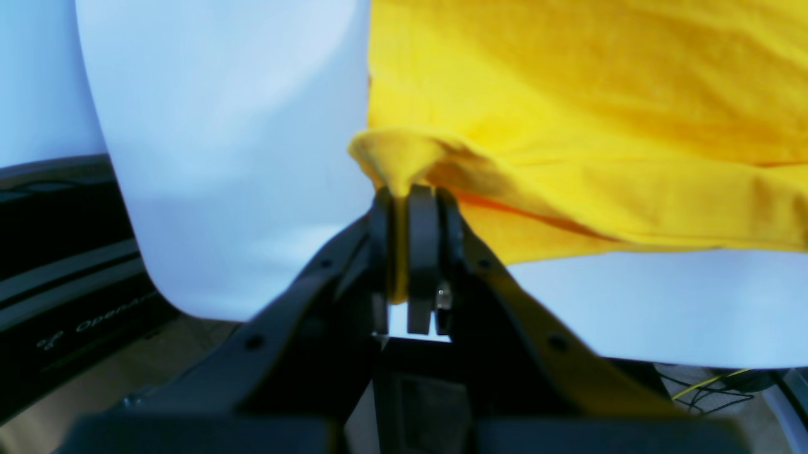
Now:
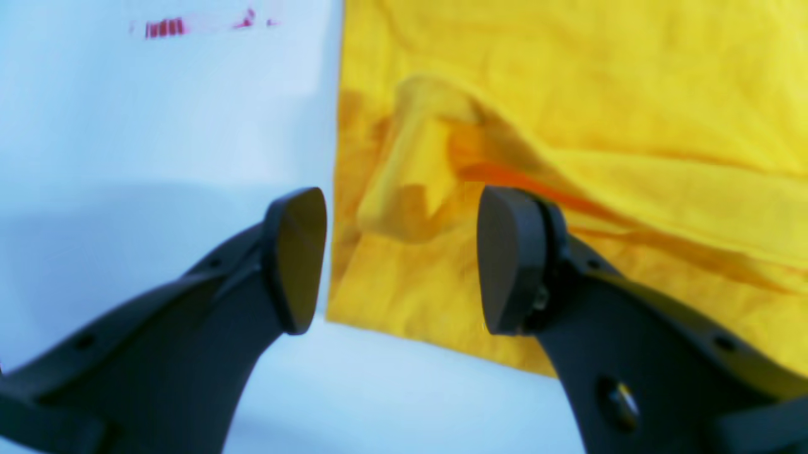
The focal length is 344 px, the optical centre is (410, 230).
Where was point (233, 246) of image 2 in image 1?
on the gripper
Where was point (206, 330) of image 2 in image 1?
on the gripper
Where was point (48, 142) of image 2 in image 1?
out of view
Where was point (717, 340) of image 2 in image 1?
on the gripper
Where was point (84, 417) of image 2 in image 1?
on the gripper
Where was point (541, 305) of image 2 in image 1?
on the gripper
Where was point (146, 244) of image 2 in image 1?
out of view
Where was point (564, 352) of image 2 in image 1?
on the gripper
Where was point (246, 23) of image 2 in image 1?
out of view
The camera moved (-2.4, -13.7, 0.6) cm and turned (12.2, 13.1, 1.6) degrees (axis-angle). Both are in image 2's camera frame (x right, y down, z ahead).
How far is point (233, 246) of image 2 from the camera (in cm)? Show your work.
In image 1: it moves with the camera, so can't triangulate
Depth ≈ 8.2 cm
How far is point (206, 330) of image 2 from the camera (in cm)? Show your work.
In image 1: it moves with the camera, so can't triangulate
Depth ≈ 6.7 cm
